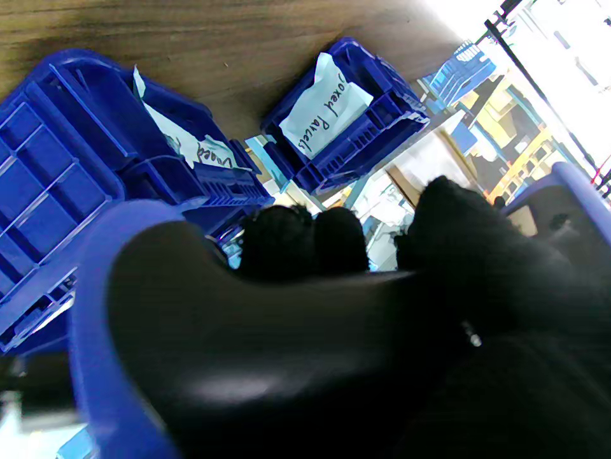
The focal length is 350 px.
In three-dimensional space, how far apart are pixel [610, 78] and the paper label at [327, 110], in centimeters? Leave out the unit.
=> 328.4
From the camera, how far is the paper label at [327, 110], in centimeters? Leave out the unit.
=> 50.1
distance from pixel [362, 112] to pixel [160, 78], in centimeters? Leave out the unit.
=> 26.2
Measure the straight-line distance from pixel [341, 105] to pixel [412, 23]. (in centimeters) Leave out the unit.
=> 27.5
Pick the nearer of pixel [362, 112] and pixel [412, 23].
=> pixel [362, 112]
